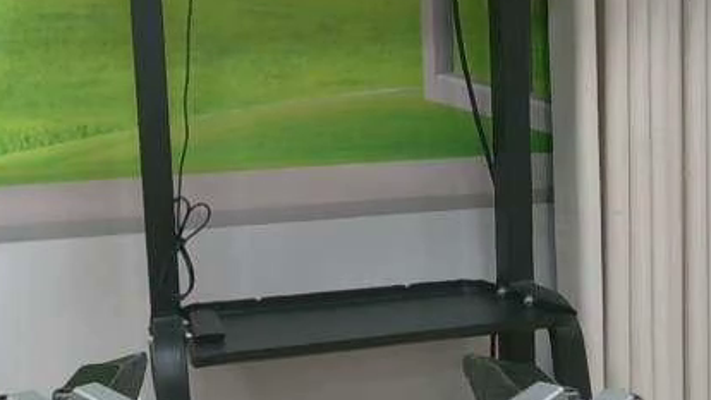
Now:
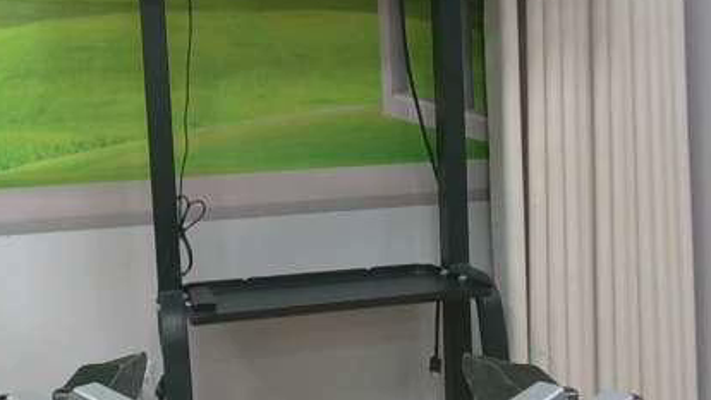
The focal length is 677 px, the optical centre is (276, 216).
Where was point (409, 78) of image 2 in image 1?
[460, 54]
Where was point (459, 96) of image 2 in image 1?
[522, 74]
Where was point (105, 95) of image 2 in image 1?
[86, 73]
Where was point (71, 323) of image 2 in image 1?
[45, 353]
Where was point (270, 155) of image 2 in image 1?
[288, 147]
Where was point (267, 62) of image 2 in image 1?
[284, 34]
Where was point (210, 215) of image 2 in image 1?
[215, 221]
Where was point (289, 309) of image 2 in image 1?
[318, 344]
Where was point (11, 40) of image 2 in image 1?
out of view
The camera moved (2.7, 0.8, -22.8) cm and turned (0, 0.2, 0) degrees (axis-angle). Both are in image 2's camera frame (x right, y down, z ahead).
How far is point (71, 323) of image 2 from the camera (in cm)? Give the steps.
In image 1: (45, 353)
Lens distortion: small
Without the rotation = (45, 353) rotated by (0, -0.2, 0) degrees = (42, 353)
Parallax in y = 353 − 323 = 30 px
Pixels from centre = 353 − 216 = 137 px
Depth = (focal length × move down − pixels from centre × move ahead) ÷ parallax = (677 × 0.8 − 137 × (-22.8)) ÷ 30 = (541.6 − (-3123.6)) ÷ 30 = 3665.2 ÷ 30 = 122.2 cm
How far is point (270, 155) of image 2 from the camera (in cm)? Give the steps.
In image 1: (288, 147)
Lens distortion: small
Without the rotation = (288, 147) rotated by (0, -0.2, 0) degrees = (286, 147)
Parallax in x = 286 − 270 = 16 px
Pixels from centre = 286 − 276 = 10 px
Depth = (focal length × move right − pixels from centre × move ahead) ÷ parallax = (677 × 2.7 − 10 × (-22.8)) ÷ 16 = (1827.9 − (-228)) ÷ 16 = 2055.9 ÷ 16 = 128.5 cm
